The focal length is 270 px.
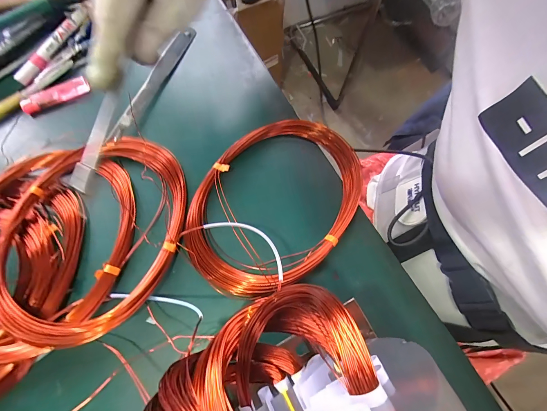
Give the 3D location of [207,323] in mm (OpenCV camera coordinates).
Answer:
(-62, 112, 255)

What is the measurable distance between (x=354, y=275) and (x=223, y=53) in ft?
1.101

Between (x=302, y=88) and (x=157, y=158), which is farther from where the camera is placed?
(x=302, y=88)

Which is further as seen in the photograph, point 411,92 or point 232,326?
point 411,92

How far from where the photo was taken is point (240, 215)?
12.04 inches

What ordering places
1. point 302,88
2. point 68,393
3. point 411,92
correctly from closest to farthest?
1. point 68,393
2. point 302,88
3. point 411,92

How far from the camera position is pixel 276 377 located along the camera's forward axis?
0.181 m

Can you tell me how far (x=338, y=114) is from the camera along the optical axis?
1299 millimetres

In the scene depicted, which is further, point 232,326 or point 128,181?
point 128,181

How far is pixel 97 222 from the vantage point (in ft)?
0.946

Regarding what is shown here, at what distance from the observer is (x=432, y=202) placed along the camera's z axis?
31.2 cm

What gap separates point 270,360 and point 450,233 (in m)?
0.233

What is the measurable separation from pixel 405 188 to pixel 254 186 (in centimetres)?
20.8

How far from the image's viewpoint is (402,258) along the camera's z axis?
331 mm

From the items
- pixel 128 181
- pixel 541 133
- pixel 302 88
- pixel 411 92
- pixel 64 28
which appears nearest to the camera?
pixel 541 133

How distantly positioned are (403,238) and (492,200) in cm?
12.4

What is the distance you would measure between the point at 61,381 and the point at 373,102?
5.082 ft

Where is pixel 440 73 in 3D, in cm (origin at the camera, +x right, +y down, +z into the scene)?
(88.5, -69.7, 141.8)

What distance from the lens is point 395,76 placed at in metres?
1.413

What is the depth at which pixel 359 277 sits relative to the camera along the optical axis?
27.3 cm

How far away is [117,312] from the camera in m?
0.236

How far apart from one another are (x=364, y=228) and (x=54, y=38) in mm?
454

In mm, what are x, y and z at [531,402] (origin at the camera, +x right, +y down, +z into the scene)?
(888, 677, 924)
